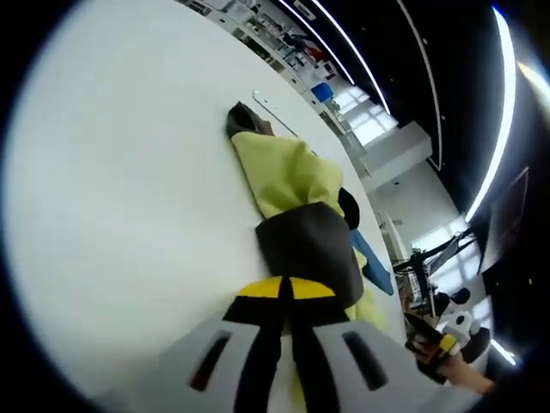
quick check: the point at (398, 143) or the point at (135, 241) closer to cam?

The point at (135, 241)

quick check: the point at (369, 254) or the point at (213, 111) closer to cam?

The point at (213, 111)

quick check: the point at (415, 205) or the point at (254, 218) closer to cam?

The point at (254, 218)

What's the camera depth reading for the point at (268, 196)?

16.0 cm

